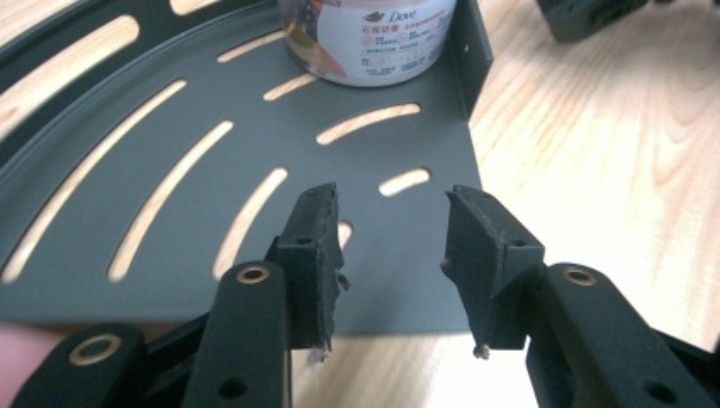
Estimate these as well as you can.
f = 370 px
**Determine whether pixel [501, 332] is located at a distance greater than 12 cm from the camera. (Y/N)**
N

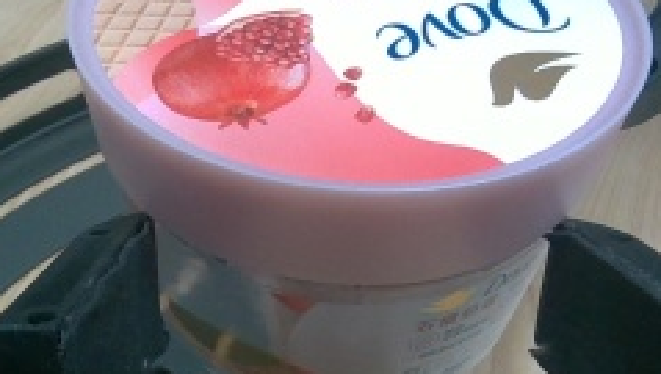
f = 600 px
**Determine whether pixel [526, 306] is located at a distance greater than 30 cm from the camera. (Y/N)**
N

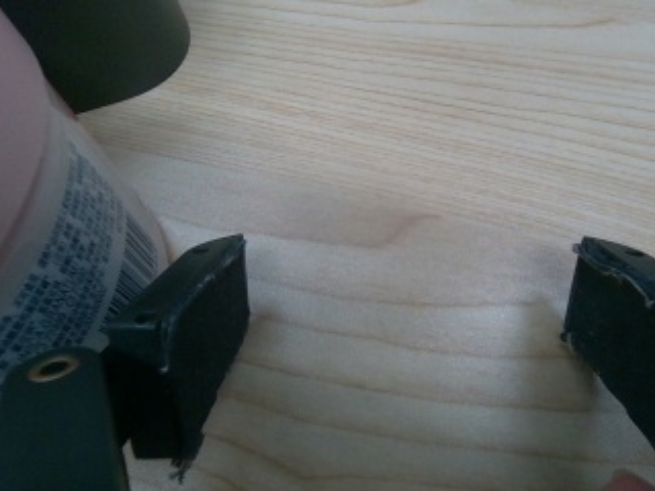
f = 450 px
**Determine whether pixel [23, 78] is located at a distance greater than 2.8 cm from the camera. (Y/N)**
Y

